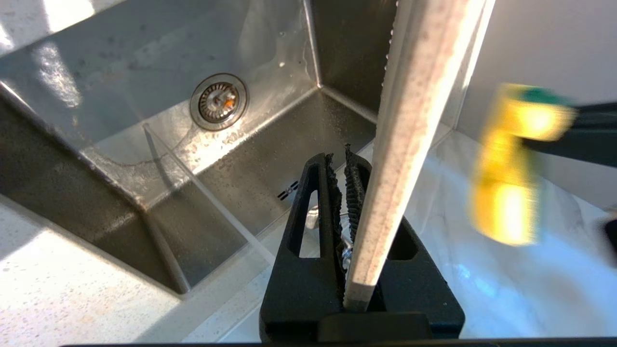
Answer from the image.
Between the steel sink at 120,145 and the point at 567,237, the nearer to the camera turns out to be the steel sink at 120,145.
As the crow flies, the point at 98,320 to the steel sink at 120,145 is 27.1 centimetres.
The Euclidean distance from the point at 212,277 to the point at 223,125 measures 29.6 centimetres.
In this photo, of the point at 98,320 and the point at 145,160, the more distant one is the point at 145,160.
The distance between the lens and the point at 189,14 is 46.9 centimetres.
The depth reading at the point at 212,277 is 53.0 centimetres.
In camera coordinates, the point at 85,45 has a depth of 40.8 centimetres.
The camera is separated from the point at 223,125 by 63.1 centimetres.
